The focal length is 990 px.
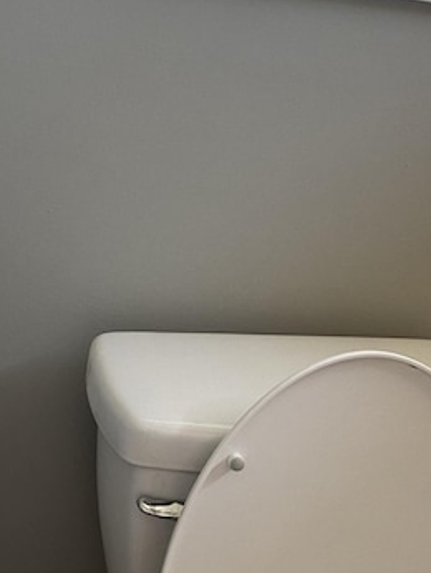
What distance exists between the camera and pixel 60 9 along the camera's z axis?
41.3 inches

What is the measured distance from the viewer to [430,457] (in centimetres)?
104

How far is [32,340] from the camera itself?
1.16 metres

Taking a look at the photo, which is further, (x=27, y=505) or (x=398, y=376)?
(x=27, y=505)

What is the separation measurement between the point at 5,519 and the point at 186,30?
63 cm

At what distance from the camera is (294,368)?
111cm

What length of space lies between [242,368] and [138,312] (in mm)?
167

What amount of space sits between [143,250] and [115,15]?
0.26 m

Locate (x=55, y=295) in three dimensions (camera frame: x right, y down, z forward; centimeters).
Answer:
(-19, 1, 116)

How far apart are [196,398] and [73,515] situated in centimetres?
34

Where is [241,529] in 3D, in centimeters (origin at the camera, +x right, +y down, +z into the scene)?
(3, 25, 101)

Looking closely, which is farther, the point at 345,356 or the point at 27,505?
the point at 27,505

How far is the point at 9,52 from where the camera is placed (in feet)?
3.44

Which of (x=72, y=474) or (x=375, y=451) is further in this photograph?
(x=72, y=474)

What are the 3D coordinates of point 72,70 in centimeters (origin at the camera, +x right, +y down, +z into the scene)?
(-15, -23, 107)

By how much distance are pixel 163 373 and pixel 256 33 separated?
38 centimetres

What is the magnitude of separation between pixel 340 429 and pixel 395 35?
1.49 ft

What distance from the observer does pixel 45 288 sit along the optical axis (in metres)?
1.15

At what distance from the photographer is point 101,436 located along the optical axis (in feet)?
3.59

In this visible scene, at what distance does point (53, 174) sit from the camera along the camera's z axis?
1109 millimetres

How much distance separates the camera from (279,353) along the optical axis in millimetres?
1148
